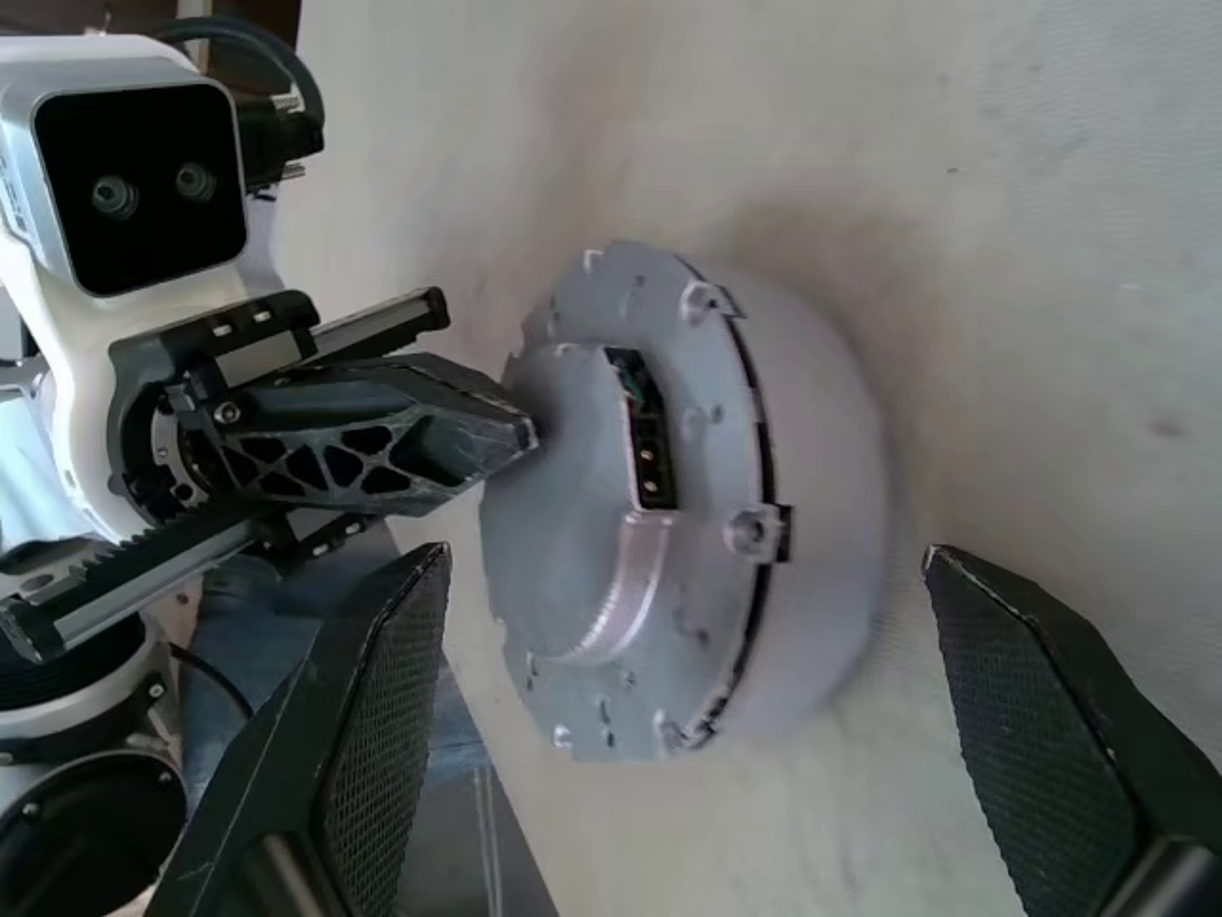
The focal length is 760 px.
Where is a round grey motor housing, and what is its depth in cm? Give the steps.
Location: (684, 545)
Endpoints: (684, 260), (684, 749)
Span in pixels = 749 - 260 = 489 px
Real span ~ 6.8 cm
Distance = focal length * real span / span in pixels = 760 * 6.8 / 489 = 10.6 cm
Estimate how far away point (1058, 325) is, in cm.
9.6
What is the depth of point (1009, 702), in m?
0.079
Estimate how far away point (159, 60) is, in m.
0.150
